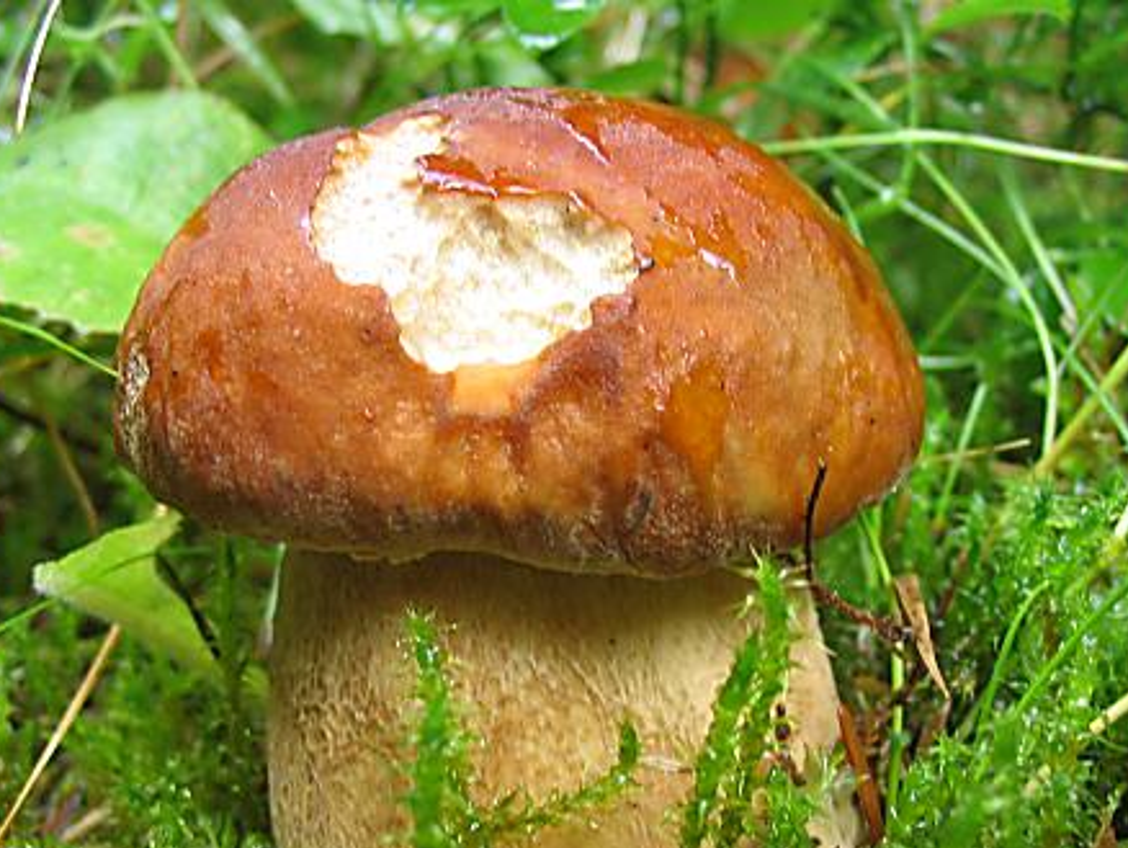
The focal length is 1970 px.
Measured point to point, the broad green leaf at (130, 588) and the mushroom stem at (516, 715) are 6.0 centimeters apart.
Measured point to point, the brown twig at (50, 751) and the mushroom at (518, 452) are 8.3 centimeters apart.
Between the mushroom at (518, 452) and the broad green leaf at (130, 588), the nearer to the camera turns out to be the mushroom.
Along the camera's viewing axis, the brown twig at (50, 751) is 24.2 centimeters out.
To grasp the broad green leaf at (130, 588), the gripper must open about 1.6 centimeters.
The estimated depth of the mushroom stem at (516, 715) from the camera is 21.8 centimeters.
